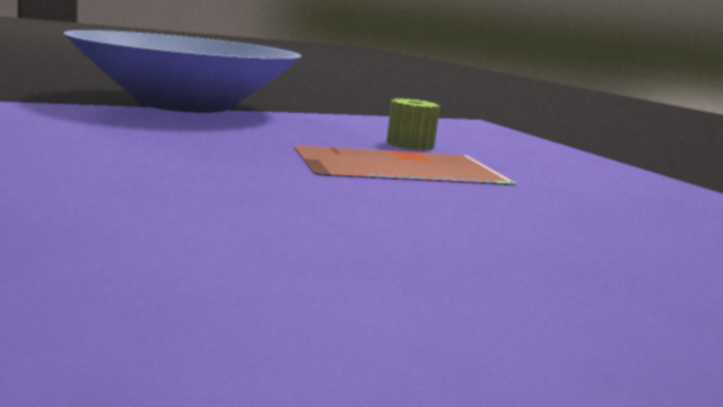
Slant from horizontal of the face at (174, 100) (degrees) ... 39
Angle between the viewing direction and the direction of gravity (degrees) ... 75
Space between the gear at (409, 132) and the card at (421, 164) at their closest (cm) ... 0.8
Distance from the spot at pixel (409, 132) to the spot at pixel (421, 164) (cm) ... 3.7
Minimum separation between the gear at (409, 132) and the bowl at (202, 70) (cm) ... 6.1
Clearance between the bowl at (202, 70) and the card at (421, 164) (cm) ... 5.8
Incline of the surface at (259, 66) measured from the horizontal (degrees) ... 46
